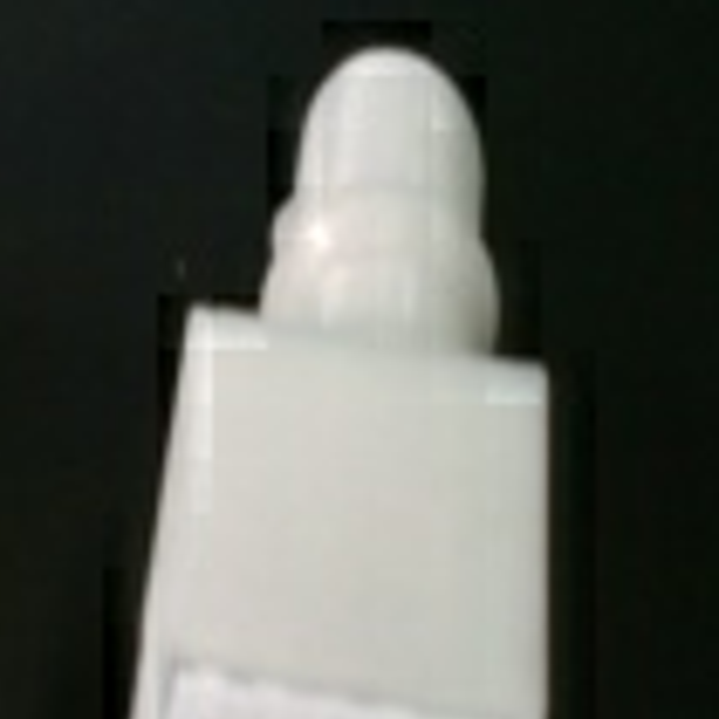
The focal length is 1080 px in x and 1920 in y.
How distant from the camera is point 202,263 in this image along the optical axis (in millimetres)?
132

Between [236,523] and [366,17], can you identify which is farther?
[366,17]

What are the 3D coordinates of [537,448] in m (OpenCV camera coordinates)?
(0.014, 0.004, 0.085)

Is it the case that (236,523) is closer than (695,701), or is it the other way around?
(236,523)

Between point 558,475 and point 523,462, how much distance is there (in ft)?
0.13

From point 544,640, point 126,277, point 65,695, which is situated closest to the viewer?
point 544,640

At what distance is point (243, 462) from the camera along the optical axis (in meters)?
0.08

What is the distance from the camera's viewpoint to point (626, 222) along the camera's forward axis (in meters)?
0.14

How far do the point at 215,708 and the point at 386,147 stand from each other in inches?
1.51

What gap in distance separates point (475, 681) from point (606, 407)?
54mm

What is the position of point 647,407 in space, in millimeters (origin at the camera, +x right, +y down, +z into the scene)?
(33, 3, 126)

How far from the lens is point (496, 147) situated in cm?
14.0

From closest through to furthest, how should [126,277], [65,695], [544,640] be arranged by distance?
[544,640], [65,695], [126,277]

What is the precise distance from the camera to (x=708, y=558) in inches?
4.69

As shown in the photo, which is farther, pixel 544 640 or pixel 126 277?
pixel 126 277

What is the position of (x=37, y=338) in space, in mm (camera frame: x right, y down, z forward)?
(-38, -1, 127)

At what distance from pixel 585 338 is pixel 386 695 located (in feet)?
0.20

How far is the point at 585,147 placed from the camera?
5.54 inches

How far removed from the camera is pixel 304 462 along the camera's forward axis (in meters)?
0.08

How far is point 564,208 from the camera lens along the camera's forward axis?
0.14m

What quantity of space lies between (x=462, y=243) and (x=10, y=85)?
0.07 meters

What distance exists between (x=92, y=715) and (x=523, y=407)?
0.05 meters

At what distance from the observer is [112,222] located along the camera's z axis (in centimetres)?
13.4
